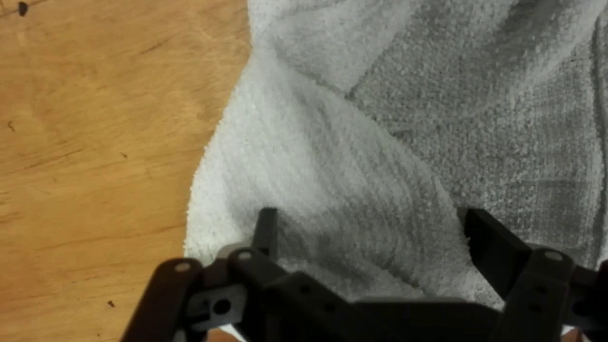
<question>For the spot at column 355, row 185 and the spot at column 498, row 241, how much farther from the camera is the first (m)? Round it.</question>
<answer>0.02</answer>
